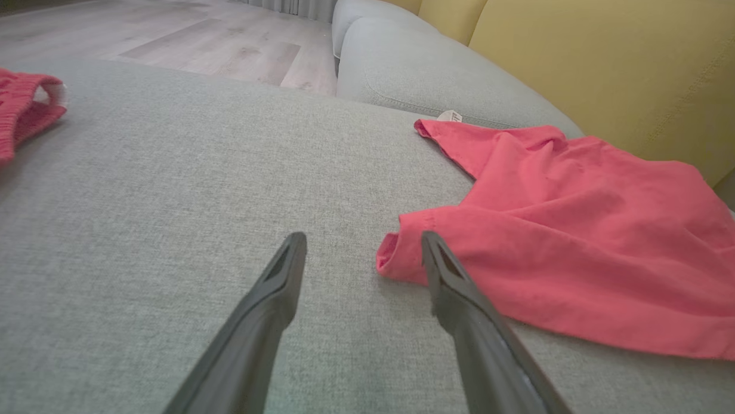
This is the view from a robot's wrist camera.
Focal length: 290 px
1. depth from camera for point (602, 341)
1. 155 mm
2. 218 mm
1
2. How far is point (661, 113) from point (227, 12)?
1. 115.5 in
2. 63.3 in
1
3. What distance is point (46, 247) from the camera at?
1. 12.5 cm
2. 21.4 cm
1
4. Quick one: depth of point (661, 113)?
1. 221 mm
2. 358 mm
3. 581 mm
3
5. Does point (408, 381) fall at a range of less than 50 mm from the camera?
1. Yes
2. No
2
